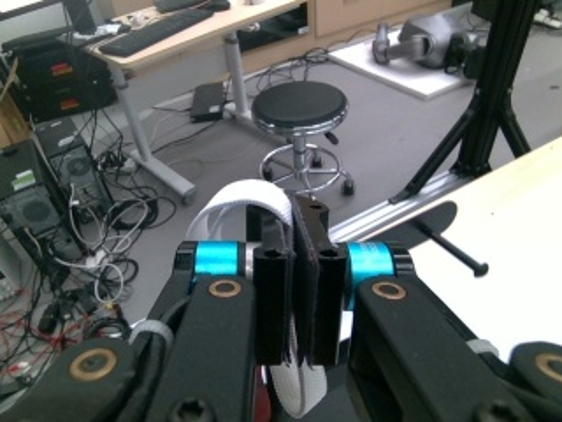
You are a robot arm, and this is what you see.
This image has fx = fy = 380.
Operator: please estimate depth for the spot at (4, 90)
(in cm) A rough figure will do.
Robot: 194 cm
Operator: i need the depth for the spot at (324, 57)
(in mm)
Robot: 2718 mm
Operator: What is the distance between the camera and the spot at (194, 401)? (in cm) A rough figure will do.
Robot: 5 cm
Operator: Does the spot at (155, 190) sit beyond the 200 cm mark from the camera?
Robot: No
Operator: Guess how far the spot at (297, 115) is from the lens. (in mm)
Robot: 1208 mm
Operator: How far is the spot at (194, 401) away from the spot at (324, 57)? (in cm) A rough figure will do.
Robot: 291 cm
